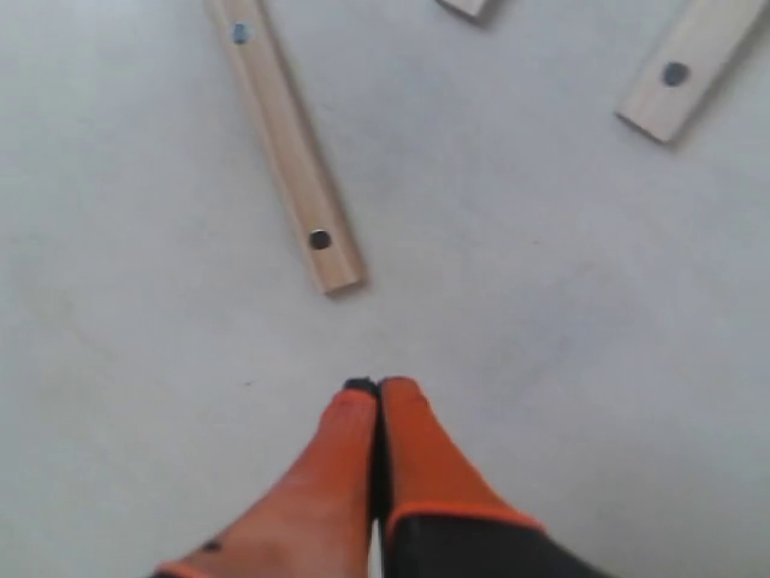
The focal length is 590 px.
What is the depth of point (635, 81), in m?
0.192
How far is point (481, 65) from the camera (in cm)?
20.2
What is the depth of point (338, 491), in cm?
7.6
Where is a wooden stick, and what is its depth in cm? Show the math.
Location: (242, 21)
Endpoints: (265, 149), (311, 131)
Apparent span = √((311 − 265)² + (149 − 131)²) = 49 px
True span ≈ 1.8 cm
Distance from the camera = focal length × true span / apparent span = 590 × 1.8 / 49 = 21.7 cm
